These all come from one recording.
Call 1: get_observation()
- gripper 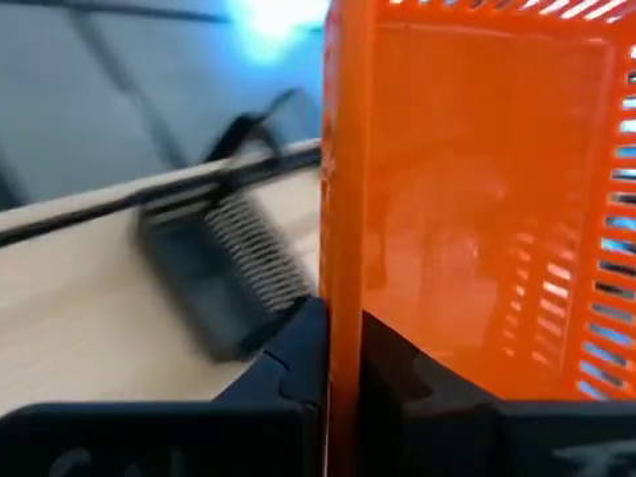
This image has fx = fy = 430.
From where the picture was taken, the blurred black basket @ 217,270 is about 15.8 inches away.
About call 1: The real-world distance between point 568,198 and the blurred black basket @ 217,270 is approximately 11.7 inches.
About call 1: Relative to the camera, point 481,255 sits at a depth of 7.2 inches.
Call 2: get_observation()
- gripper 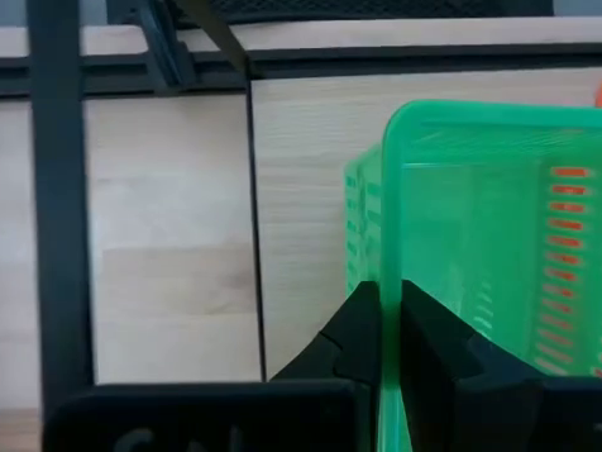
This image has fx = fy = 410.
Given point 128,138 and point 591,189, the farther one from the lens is point 128,138.
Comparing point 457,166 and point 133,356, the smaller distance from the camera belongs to point 457,166.
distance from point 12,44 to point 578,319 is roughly 13.2 inches
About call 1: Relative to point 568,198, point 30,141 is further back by 45.7 inches.
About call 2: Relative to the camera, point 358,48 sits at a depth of 9.4 inches.
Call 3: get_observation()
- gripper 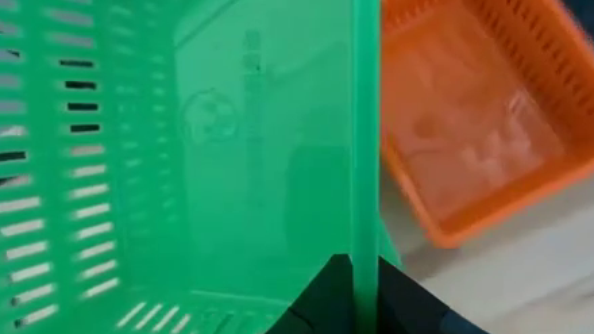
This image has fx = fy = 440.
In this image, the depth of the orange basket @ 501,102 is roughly 10.7 inches.
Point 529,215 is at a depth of 12.2 inches.
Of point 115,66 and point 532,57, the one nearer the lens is point 115,66.
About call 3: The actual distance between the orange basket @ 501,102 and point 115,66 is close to 8.7 inches.
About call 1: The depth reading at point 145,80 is 73.0 inches.
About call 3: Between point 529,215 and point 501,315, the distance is 3.0 inches.
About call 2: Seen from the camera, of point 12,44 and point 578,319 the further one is point 12,44.
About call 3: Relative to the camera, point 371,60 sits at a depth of 3.0 inches.
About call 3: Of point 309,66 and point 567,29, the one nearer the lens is point 309,66.
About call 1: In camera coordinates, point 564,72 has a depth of 7.1 inches.
